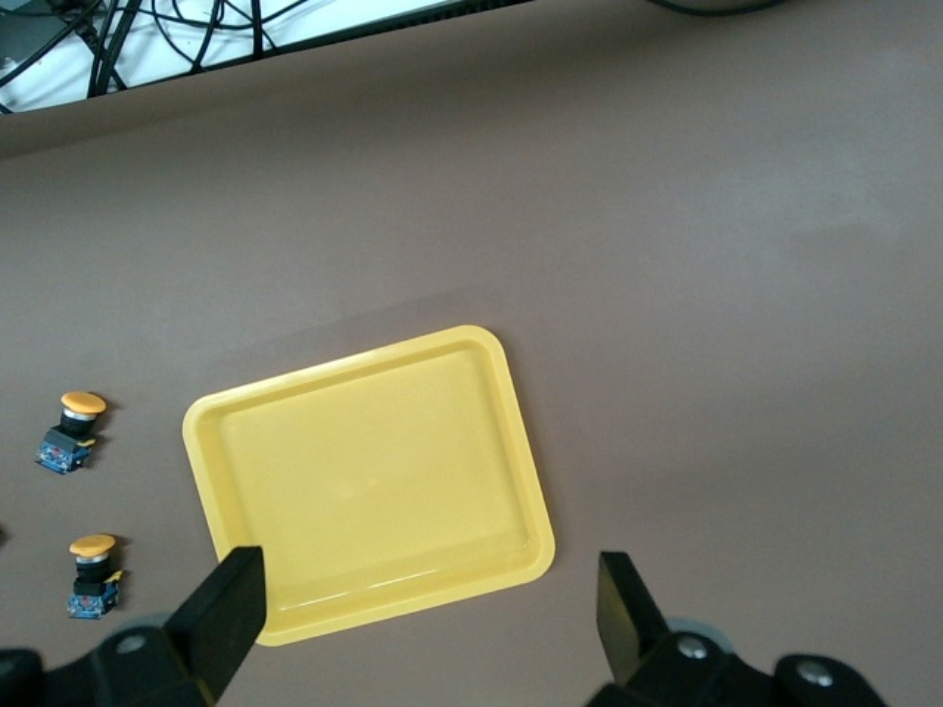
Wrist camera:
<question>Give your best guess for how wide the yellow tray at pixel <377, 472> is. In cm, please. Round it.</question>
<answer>~33 centimetres</answer>
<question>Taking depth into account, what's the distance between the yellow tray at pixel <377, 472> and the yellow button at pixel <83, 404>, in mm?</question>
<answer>~307 millimetres</answer>
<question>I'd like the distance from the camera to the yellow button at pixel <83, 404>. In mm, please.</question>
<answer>~575 millimetres</answer>
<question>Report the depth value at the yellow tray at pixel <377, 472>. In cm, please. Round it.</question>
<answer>~60 centimetres</answer>
